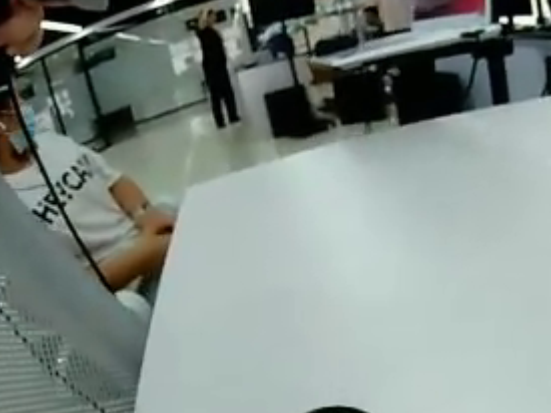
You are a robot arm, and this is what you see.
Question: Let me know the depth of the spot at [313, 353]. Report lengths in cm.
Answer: 20

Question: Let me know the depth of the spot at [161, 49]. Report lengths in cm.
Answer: 465

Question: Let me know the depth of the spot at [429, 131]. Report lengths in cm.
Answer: 51

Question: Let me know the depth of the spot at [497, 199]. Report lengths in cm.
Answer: 30

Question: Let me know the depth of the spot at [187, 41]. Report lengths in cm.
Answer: 465

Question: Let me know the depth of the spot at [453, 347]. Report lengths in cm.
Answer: 18

